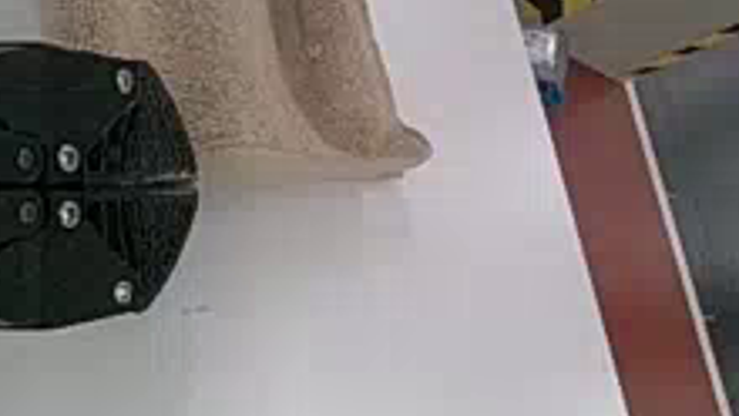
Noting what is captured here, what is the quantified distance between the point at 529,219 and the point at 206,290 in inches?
8.46

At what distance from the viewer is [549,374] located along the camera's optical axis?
36.5 cm

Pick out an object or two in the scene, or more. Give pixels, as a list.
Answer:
- towel (203, 1)

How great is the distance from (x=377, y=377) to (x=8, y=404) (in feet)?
0.430

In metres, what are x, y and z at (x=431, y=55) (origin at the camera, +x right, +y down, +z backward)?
(0.034, -0.082, -0.388)

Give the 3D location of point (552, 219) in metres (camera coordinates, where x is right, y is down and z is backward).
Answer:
(0.108, 0.007, -0.421)

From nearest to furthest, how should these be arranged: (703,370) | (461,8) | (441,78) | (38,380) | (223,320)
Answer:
(38,380) < (223,320) < (441,78) < (461,8) < (703,370)

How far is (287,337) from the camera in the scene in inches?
10.14

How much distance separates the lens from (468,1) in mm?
438

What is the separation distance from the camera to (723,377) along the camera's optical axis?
8.889 feet

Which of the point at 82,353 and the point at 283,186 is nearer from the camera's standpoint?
the point at 82,353

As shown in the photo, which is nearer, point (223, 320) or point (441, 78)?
point (223, 320)

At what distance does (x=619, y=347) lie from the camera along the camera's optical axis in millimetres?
2150

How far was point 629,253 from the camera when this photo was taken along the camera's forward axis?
244.0 centimetres

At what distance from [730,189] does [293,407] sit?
3885 mm

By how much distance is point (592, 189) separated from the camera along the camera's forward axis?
2390mm

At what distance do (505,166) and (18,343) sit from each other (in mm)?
271

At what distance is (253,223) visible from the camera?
0.264 m
